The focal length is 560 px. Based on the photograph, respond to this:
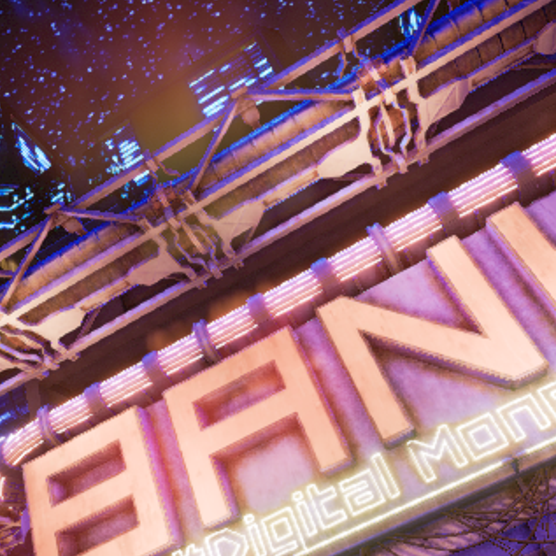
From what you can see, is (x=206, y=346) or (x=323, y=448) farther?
(x=206, y=346)

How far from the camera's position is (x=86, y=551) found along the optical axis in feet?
37.3

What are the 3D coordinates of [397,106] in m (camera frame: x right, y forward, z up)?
(2.41, 12.24, 3.42)

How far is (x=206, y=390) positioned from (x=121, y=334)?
262 inches

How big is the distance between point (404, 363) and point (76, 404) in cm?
861

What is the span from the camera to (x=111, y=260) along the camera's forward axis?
12.3 meters

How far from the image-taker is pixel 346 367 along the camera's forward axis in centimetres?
1159

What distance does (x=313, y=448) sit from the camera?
10.9 meters

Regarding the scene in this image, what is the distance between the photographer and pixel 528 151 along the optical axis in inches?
542

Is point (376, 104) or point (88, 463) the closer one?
point (376, 104)

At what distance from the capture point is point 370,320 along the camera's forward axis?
39.2 ft

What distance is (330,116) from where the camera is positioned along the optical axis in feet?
39.2

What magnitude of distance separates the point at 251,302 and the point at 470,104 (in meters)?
9.81

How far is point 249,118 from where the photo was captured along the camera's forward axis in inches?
530

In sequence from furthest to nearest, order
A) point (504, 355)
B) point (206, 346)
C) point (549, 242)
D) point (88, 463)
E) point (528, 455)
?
point (206, 346)
point (88, 463)
point (549, 242)
point (504, 355)
point (528, 455)

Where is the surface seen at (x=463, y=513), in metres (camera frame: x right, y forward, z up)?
(3.60, 10.56, -4.59)

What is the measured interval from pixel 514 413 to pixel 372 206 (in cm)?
868

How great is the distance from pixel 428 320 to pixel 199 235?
18.3 feet

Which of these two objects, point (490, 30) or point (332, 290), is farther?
point (332, 290)

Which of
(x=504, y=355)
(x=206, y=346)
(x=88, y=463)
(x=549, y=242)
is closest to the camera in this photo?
(x=504, y=355)

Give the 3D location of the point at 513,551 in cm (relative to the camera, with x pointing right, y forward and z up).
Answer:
(452, 1043, -530)

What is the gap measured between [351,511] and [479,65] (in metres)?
9.77

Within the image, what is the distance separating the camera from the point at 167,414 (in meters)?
13.1
